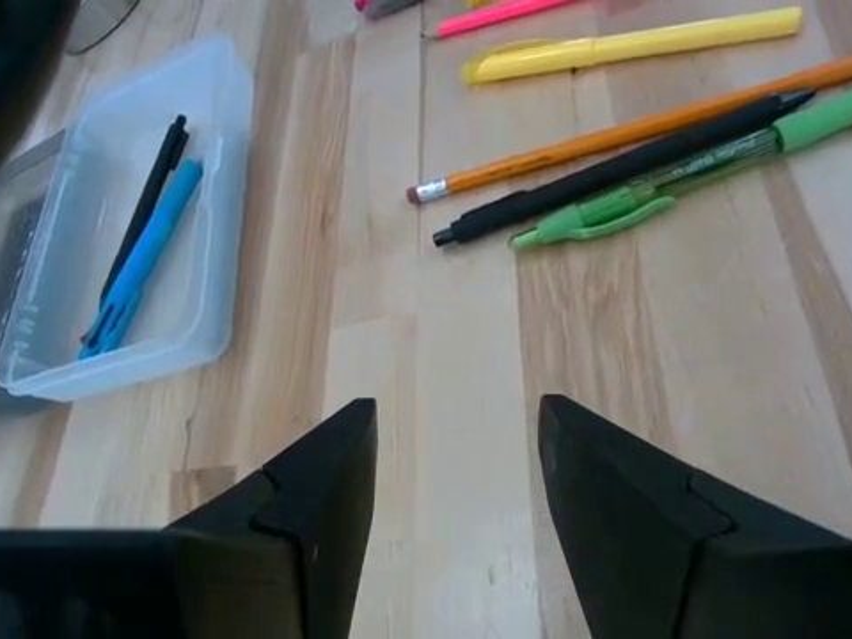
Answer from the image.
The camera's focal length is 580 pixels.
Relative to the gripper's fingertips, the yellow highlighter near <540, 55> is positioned 49 millimeters right, 82 millimeters up and 188 millimeters forward.
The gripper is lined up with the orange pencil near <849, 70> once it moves 143 millimeters right and 72 millimeters up.
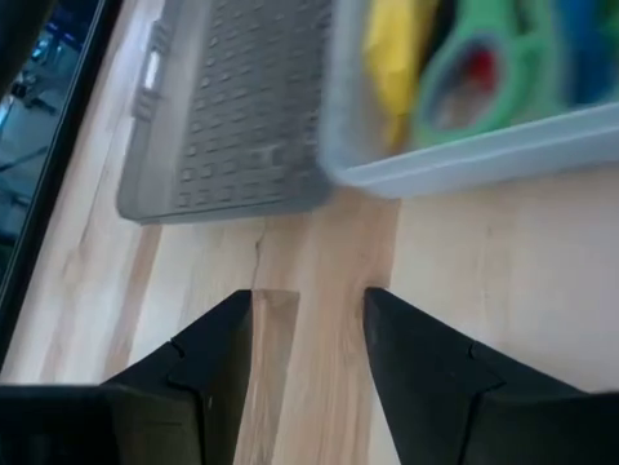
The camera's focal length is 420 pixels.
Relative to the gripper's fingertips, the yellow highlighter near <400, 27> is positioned 44 millimeters right, 78 millimeters up and 100 millimeters forward.
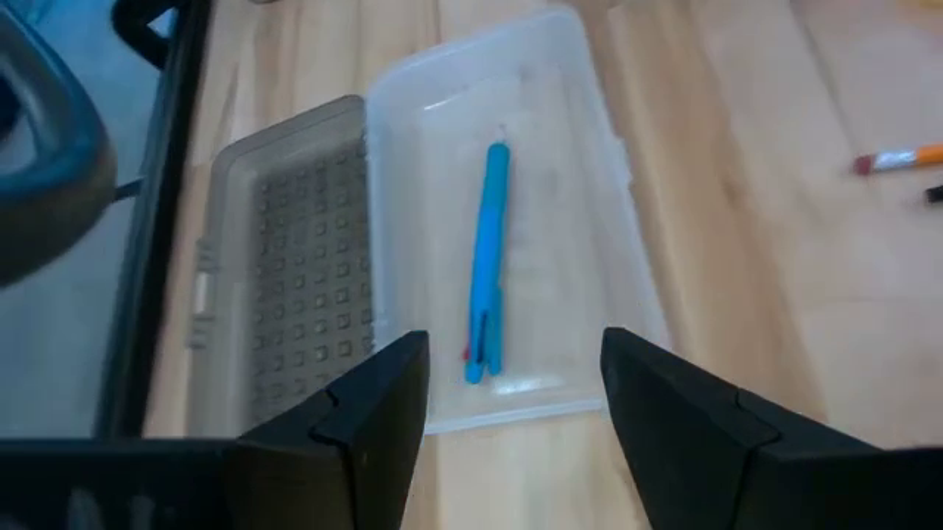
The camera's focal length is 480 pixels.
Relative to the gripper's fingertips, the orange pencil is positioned 181 millimeters right, 32 millimeters up and 113 millimeters forward.
